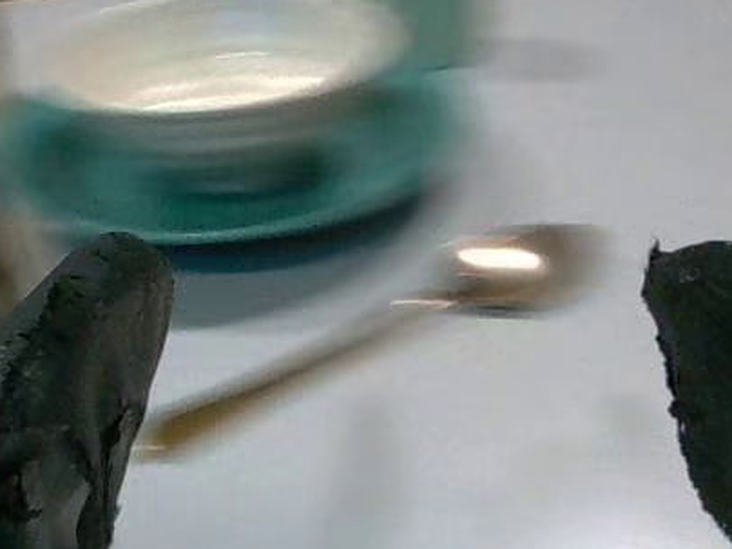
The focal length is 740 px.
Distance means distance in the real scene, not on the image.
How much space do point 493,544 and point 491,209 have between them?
0.157 meters

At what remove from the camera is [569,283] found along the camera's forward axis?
27.4 cm

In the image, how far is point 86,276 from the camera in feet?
0.262

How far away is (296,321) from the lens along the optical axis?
0.266 m

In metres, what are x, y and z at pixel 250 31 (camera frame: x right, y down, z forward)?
(-0.055, -0.117, 0.345)

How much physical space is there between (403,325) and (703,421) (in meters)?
0.173

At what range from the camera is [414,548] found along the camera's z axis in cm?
19.7

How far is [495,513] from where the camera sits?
203 millimetres

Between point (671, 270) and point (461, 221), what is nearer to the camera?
point (671, 270)

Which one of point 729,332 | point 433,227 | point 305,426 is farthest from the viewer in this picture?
point 433,227

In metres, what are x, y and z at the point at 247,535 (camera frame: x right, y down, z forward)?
(-0.032, 0.070, 0.204)

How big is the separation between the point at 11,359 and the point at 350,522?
0.153m

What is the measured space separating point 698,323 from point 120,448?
6.8 cm

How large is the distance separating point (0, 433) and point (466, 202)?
27.4cm

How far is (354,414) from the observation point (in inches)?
9.15

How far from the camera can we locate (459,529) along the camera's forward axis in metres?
0.201

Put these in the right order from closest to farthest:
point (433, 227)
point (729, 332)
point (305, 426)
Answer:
point (729, 332), point (305, 426), point (433, 227)

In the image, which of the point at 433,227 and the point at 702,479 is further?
the point at 433,227

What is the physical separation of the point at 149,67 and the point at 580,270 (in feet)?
0.701

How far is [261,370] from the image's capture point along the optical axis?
248 millimetres

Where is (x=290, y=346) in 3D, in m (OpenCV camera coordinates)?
(-0.026, 0.025, 0.257)

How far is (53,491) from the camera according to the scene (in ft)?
0.224

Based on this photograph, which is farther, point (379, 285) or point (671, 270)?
point (379, 285)
